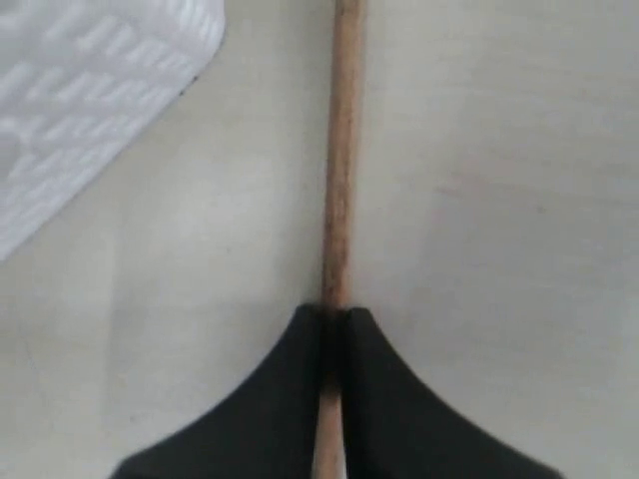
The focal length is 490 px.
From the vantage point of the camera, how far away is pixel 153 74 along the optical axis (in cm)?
8.3

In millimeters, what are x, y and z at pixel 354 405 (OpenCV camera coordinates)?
(6, 30, 79)

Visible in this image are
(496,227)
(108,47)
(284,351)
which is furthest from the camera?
(496,227)

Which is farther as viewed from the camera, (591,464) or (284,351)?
(591,464)

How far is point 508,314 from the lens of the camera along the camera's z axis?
118mm

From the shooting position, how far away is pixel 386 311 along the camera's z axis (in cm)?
11.9

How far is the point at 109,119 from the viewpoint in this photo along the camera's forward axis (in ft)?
0.28

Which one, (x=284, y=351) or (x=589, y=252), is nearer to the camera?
(x=284, y=351)

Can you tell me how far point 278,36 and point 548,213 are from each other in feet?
0.23

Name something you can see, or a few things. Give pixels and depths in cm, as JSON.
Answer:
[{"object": "white lattice basket", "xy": [90, 110], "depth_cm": 7.6}, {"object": "wooden chopstick", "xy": [340, 159], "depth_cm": 11.2}]

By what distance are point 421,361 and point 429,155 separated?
0.167ft

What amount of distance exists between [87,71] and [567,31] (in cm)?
9.3

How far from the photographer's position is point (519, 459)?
5.9 centimetres

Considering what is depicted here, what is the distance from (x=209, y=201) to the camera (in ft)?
0.38

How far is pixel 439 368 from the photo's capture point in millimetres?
122

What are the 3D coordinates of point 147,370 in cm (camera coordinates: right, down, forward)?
(-4.4, 3.8, 12.7)

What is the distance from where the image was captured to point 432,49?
0.10m
